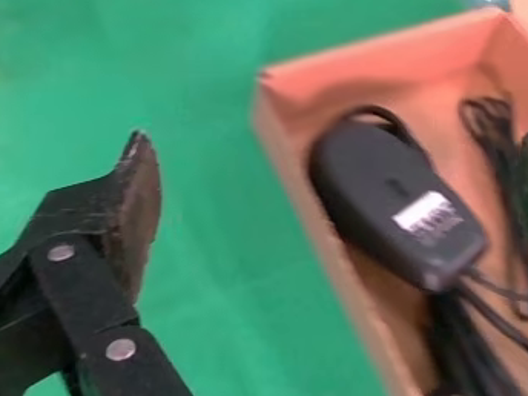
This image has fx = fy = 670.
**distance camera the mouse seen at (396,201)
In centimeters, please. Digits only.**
33.6

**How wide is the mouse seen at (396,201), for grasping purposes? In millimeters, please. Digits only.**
56

